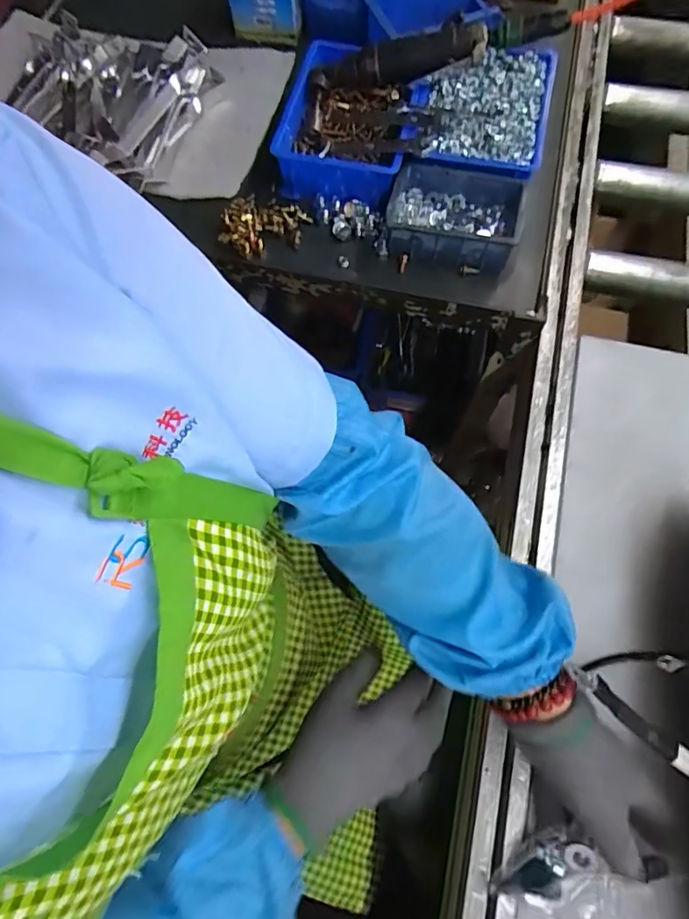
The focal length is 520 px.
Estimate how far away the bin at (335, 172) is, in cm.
63.6
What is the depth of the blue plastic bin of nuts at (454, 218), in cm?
58.7
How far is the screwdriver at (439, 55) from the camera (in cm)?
58.8
